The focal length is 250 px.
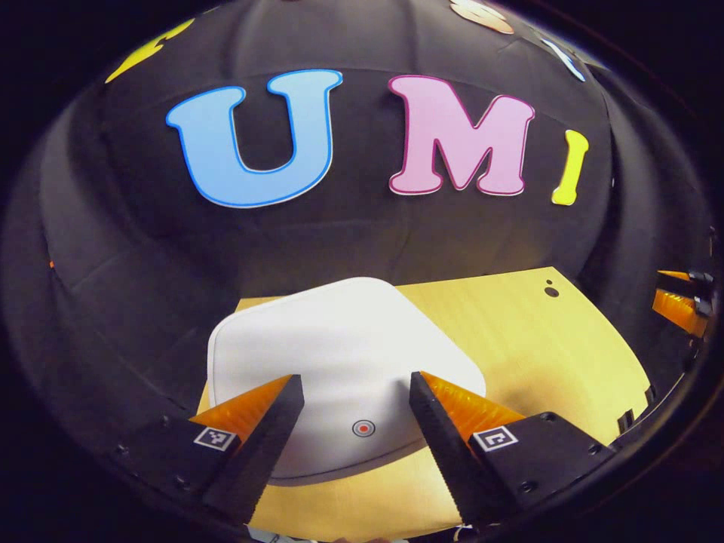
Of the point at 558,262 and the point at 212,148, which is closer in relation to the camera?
the point at 212,148

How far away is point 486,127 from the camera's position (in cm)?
38.1

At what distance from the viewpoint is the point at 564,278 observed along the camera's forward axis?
0.691 m

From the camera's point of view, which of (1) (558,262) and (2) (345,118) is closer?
(2) (345,118)

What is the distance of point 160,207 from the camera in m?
0.384

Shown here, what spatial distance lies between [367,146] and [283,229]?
27.0cm

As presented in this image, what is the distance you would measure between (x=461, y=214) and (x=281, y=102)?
1.567 feet

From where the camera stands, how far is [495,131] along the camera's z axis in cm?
38.5

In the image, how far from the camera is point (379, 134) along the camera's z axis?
1.285 ft

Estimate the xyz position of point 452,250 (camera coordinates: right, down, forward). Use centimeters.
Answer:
(24.1, -6.4, 61.4)

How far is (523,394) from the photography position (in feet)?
1.228

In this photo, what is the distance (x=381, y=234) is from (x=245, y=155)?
1.163 feet

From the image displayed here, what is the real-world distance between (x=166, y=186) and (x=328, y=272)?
471mm

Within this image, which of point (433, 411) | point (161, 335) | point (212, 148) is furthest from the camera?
point (161, 335)

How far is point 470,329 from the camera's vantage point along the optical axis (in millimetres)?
560

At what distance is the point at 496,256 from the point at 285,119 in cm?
67.3

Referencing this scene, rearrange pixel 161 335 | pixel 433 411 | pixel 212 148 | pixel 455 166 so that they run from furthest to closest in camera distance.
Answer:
pixel 161 335 → pixel 455 166 → pixel 212 148 → pixel 433 411

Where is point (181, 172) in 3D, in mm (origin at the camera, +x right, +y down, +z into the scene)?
(-363, -232, 347)

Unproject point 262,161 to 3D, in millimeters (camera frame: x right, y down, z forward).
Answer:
(-184, -233, 379)

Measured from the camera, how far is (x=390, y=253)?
598 millimetres

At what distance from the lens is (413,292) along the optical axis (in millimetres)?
698

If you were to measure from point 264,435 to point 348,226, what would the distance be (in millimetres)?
494

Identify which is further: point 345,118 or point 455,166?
point 455,166
